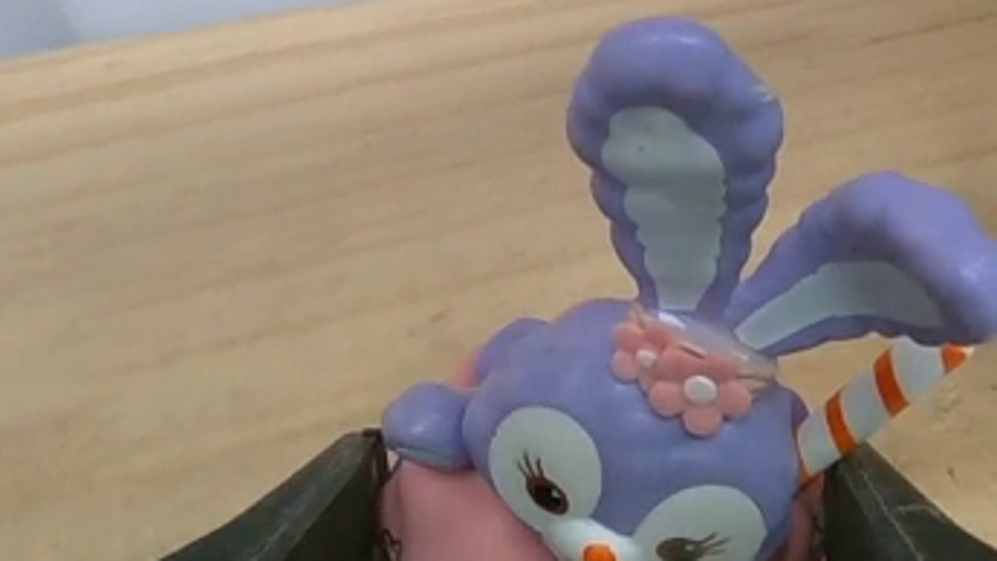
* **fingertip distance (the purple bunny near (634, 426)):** 4.3 cm
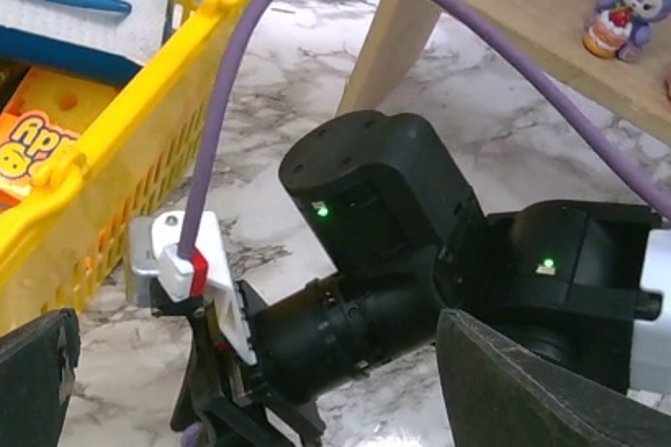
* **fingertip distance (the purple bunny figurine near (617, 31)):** 40.2 cm
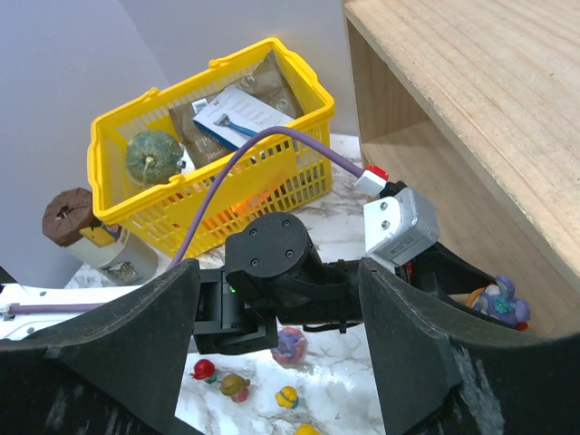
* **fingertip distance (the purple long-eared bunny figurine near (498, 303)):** 25.0 cm
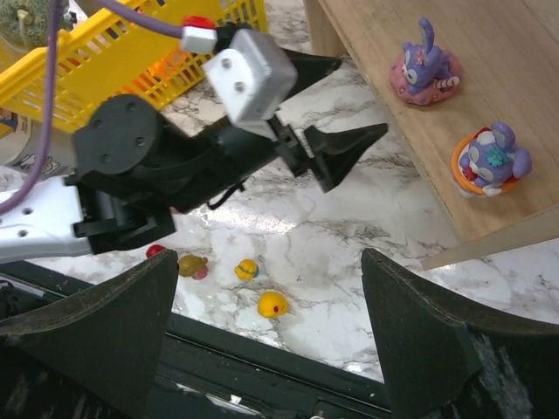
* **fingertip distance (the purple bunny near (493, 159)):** 18.6 cm
